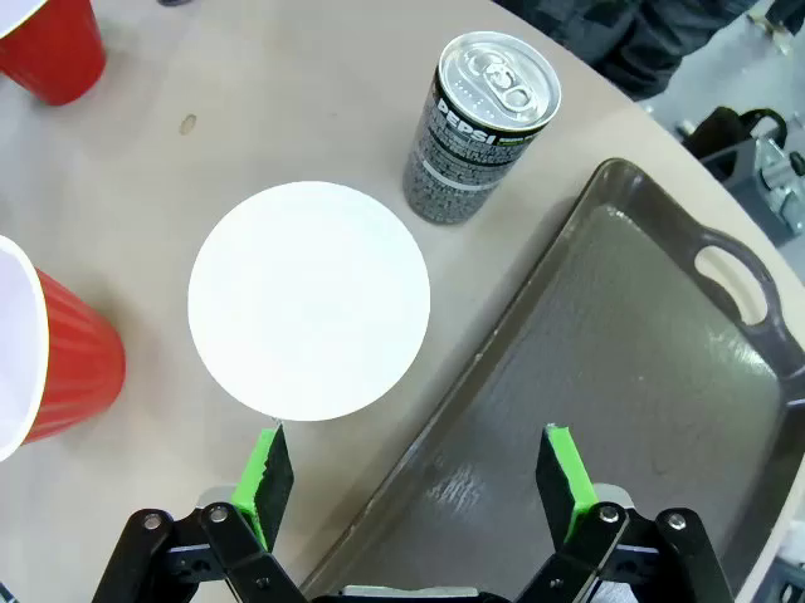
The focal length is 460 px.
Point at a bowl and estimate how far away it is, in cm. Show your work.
Pixel: (308, 303)
Opposite edges: (188, 300), (429, 300)
Span in the image = 429 − 188 = 241 px
Real span ≈ 11.3 cm
Depth = focal length × real span ÷ span in the image = 460 × 11.3 ÷ 241 = 21.6 cm
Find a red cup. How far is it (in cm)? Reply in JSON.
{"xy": [50, 358], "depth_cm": 13.7}
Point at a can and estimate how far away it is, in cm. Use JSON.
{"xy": [484, 119], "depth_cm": 16.2}
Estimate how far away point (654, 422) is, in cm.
26.2
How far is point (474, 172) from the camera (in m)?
0.199
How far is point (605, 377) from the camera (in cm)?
26.3
